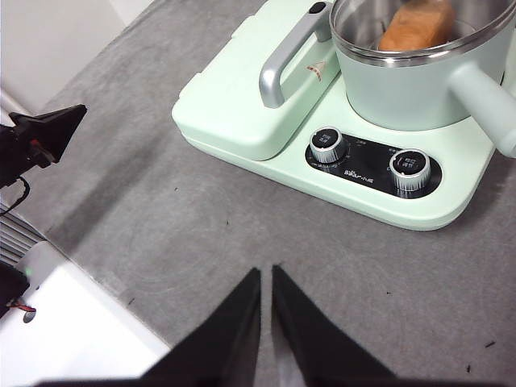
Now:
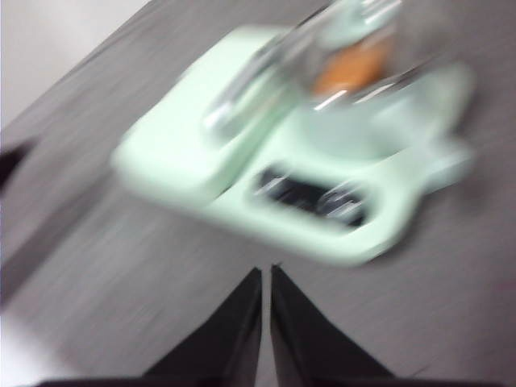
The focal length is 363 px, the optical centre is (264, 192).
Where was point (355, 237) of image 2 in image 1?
[415, 208]
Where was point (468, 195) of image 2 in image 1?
out of view
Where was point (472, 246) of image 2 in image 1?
out of view
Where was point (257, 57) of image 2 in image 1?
[316, 11]
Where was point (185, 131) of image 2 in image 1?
[236, 91]
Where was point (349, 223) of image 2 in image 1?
[409, 193]
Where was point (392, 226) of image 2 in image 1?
[458, 197]
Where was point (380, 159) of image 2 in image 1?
[447, 124]
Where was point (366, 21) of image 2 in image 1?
out of view
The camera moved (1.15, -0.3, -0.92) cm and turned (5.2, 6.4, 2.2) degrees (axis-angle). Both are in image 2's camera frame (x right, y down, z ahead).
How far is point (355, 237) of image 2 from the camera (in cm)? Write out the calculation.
In image 1: (415, 208)
Lens distortion: small
Without the rotation = (415, 208) rotated by (-5.2, -6.4, -2.2) degrees = (371, 235)
Parallax in x = 371 - 355 = 16 px
Pixels from centre = 371 - 264 = 107 px
Depth = (focal length × move right - pixels from centre × move ahead) / parallax = (363 × 1.15 - 107 × (-0.92)) / 16 = (417.45 - (-98.44)) / 16 = 515.89 / 16 = 32.2 cm
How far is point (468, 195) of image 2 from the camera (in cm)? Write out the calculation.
In image 1: out of view, so can't triangulate
Depth by eye ≈ 38.3 cm
